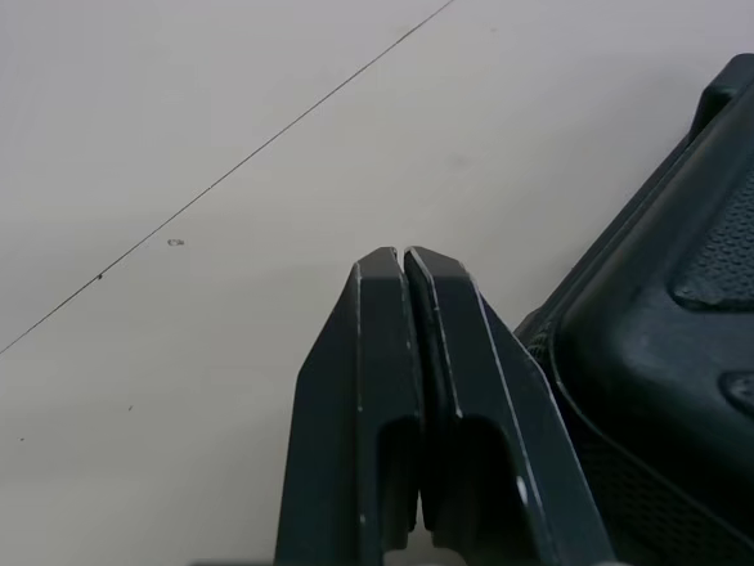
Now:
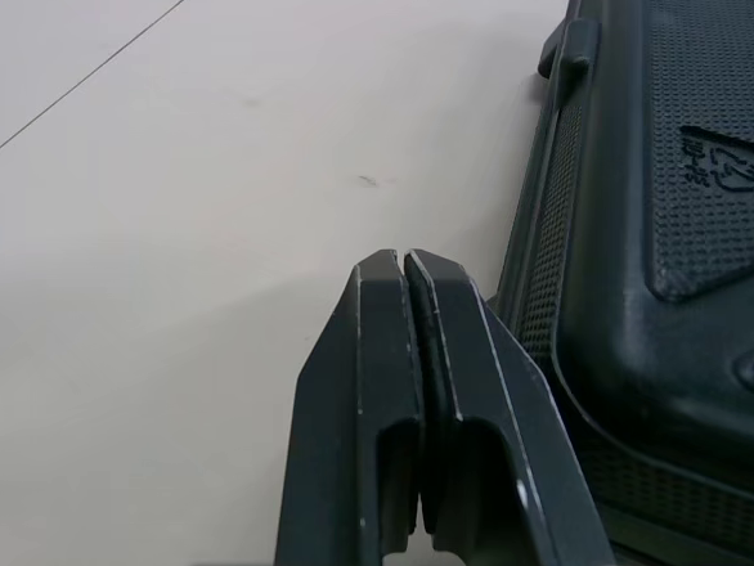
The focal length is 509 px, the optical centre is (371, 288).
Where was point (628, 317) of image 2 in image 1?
moved
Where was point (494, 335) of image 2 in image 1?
on the gripper
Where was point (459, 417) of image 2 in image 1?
on the gripper
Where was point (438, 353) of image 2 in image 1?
on the gripper
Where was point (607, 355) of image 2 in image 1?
on the gripper
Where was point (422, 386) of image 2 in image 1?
on the gripper
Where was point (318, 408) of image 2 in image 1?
on the gripper
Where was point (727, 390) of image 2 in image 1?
on the gripper
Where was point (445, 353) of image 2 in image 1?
on the gripper
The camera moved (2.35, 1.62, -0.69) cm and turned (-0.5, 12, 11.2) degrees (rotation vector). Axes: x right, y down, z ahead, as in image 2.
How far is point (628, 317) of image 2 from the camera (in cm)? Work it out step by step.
Same point in image 1: it moved, so can't triangulate
Depth by eye ≈ 7.5 cm
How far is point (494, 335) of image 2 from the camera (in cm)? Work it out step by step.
Same point in image 1: it moves with the camera, so can't triangulate
Depth by eye ≈ 6.9 cm
